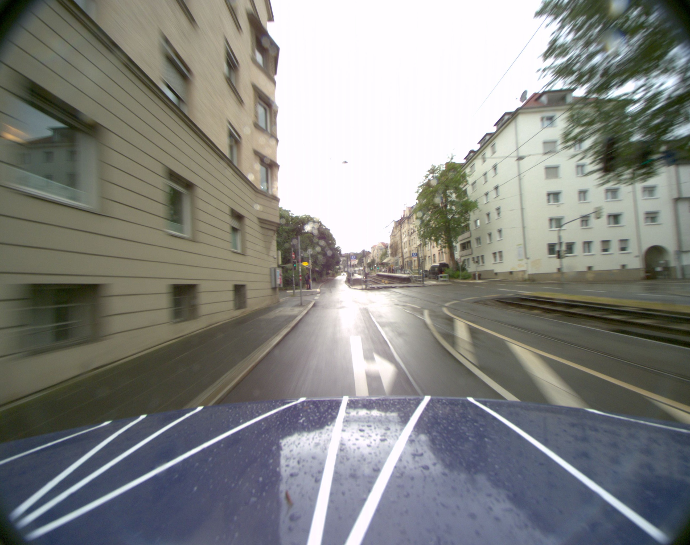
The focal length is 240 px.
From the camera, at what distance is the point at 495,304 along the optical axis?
1065 cm

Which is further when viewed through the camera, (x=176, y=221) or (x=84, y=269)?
(x=176, y=221)

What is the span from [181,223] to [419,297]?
12.1 metres

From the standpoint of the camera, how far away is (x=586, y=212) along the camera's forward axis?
2529cm

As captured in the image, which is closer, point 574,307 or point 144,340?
point 144,340

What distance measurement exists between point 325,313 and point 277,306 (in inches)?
124

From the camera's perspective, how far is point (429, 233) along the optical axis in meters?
38.3

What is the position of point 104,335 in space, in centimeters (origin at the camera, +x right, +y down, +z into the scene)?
(-405, 101, 407)

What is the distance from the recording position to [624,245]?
25.3 m

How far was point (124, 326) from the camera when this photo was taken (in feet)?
14.5

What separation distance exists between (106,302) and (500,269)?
35637 mm

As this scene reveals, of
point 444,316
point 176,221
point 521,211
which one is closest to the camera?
point 176,221

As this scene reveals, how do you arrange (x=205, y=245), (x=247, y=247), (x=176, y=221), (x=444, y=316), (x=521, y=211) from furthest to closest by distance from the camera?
1. (x=521, y=211)
2. (x=247, y=247)
3. (x=444, y=316)
4. (x=205, y=245)
5. (x=176, y=221)

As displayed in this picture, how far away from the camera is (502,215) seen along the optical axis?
1175 inches

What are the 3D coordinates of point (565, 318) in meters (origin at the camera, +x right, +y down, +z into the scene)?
(6.88, 1.36, 7.61)

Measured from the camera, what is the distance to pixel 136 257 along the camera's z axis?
15.6ft

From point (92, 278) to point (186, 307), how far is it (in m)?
2.58

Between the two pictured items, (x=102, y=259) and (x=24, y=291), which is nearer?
(x=24, y=291)

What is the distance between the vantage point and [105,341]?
160 inches

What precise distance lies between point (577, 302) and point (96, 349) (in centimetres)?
1453

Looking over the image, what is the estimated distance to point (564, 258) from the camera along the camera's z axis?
2523 cm

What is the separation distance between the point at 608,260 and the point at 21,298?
3839cm

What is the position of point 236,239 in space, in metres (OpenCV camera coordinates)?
(-4.35, -1.43, 9.62)
